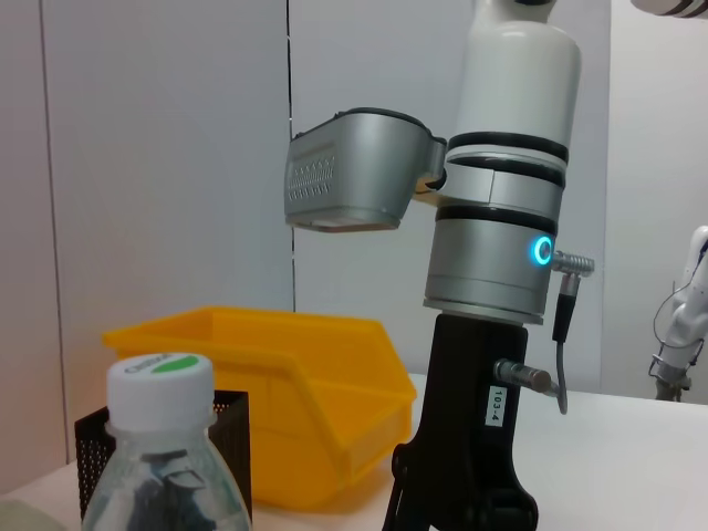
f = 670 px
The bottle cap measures three centimetres across.
